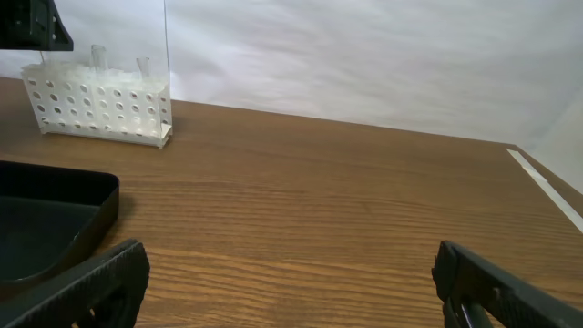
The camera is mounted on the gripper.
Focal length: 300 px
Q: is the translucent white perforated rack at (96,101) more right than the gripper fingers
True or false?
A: False
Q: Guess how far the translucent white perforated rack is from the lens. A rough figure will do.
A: Roughly 409 millimetres.
